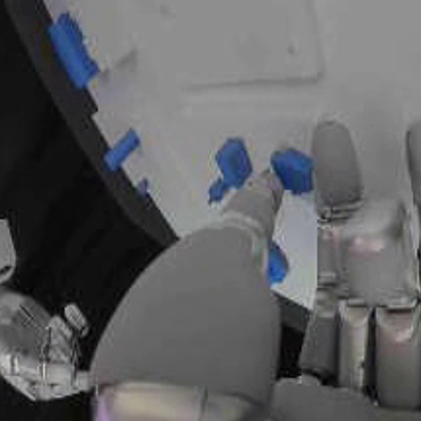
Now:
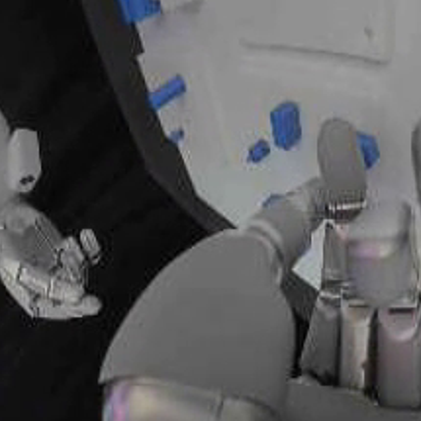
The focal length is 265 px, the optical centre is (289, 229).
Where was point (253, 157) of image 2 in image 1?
[214, 197]
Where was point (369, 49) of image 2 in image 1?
[298, 68]
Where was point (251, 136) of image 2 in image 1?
[208, 176]
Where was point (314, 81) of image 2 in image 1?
[253, 112]
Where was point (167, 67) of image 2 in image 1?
[120, 123]
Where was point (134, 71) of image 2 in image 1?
[93, 131]
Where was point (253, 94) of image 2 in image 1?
[201, 136]
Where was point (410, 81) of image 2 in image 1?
[349, 89]
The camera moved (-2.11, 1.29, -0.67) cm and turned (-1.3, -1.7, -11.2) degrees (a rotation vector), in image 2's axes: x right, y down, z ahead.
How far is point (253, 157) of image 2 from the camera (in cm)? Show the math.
Same point in image 1: (214, 197)
Lens distortion: too large to triangulate
Depth: about 23.0 cm
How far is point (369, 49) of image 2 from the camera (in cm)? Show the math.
Same point in image 1: (298, 68)
Lens distortion: too large to triangulate
Depth: about 11.8 cm
